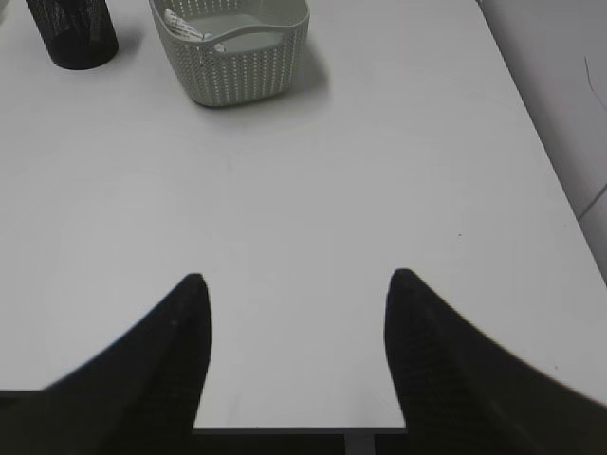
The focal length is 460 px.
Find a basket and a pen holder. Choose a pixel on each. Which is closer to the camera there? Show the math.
Basket: pixel (270, 49), depth: about 44.8 cm
Pen holder: pixel (74, 27), depth: about 50.2 cm
Compare the depths: 44.8 < 50.2
Closer: basket
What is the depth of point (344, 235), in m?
0.404
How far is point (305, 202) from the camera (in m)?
0.426
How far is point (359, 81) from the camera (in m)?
0.535
